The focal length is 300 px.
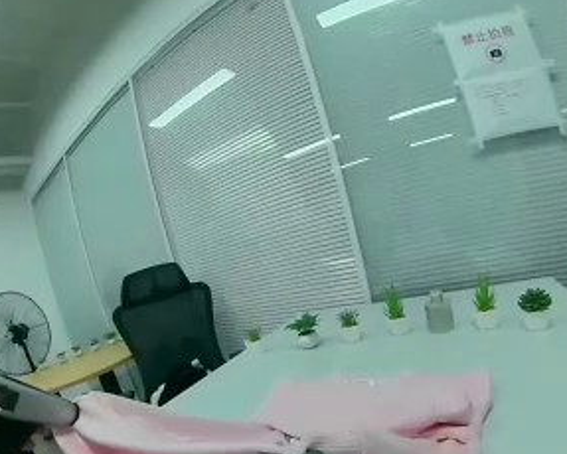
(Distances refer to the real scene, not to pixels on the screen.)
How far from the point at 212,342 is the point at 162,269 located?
0.456 metres

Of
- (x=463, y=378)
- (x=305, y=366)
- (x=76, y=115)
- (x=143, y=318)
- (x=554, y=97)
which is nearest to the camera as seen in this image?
(x=463, y=378)

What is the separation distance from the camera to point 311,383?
0.537 metres

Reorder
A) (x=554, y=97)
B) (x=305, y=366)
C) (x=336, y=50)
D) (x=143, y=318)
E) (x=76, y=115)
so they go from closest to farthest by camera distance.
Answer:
(x=305, y=366) → (x=554, y=97) → (x=336, y=50) → (x=143, y=318) → (x=76, y=115)

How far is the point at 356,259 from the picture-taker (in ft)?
3.960

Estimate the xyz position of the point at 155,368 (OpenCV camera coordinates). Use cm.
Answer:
(-66.7, 68.1, 133.8)

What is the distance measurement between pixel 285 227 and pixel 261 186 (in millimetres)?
227

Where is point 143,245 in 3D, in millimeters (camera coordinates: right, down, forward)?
(-929, 95, 1922)

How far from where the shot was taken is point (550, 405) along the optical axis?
263 mm

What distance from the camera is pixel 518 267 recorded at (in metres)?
0.906

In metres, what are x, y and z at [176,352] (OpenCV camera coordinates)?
(-0.559, 0.617, 1.395)

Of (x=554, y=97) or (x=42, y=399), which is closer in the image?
(x=42, y=399)

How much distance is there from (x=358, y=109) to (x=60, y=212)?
9.109 feet

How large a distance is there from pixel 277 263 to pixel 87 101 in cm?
206.0

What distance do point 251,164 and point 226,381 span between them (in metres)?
1.016

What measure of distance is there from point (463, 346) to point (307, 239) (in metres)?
0.866

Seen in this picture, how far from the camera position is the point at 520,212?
90.6 cm

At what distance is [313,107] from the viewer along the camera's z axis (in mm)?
1278

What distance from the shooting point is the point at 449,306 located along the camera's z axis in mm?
636

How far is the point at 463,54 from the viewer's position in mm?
968

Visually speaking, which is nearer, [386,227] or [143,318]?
[386,227]

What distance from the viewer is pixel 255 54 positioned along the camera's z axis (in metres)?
1.405

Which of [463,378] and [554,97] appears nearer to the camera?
[463,378]
